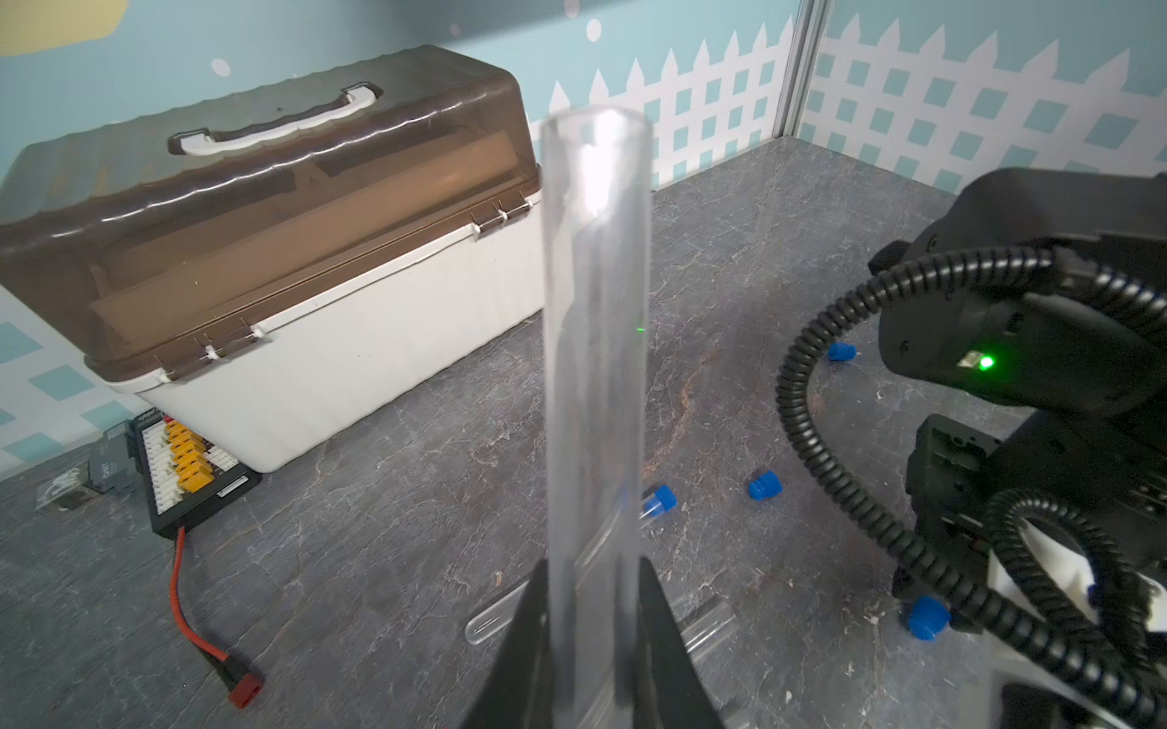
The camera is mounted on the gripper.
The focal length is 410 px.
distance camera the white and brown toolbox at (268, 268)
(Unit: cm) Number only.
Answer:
27.1
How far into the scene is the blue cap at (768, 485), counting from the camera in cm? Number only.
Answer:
30.1
